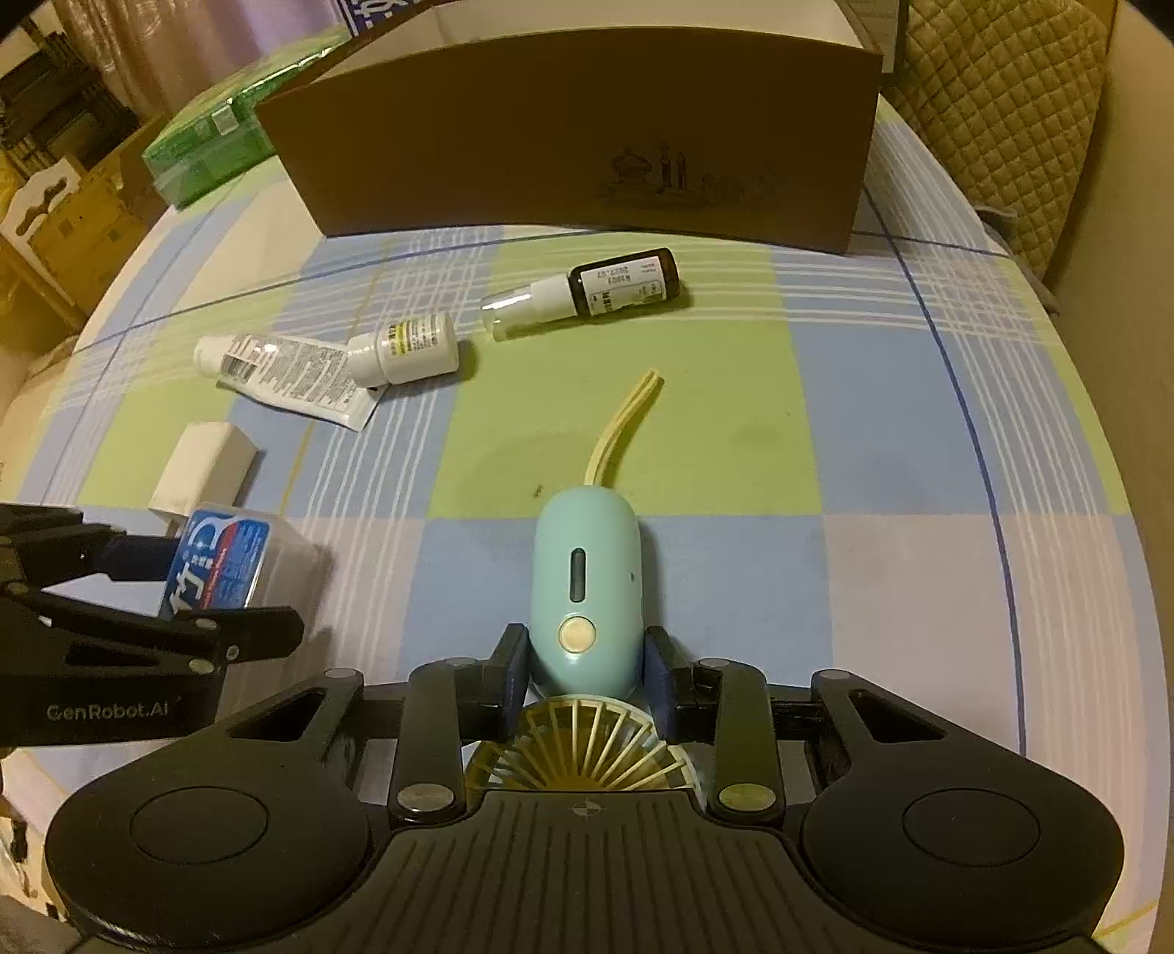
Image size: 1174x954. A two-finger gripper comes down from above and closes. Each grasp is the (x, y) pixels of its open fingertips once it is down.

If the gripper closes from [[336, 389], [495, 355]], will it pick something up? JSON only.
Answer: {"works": true}

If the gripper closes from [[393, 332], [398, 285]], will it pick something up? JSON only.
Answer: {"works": false, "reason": "misses"}

